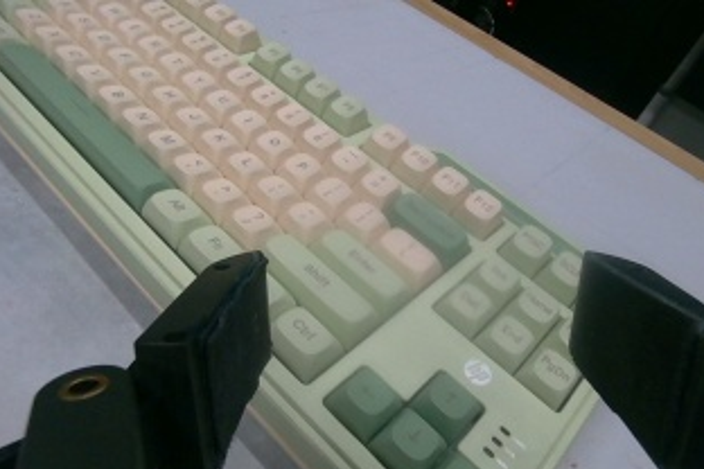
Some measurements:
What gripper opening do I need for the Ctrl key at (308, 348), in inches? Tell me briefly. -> Measured across, the Ctrl key at (308, 348) comes to 1 inch.
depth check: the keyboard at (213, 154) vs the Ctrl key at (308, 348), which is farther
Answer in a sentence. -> Between the keyboard at (213, 154) and the Ctrl key at (308, 348), the object deeper in the scene is the keyboard.
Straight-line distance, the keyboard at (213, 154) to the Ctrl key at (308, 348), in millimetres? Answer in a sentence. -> The distance of the keyboard at (213, 154) from the Ctrl key at (308, 348) is about 103 millimetres.
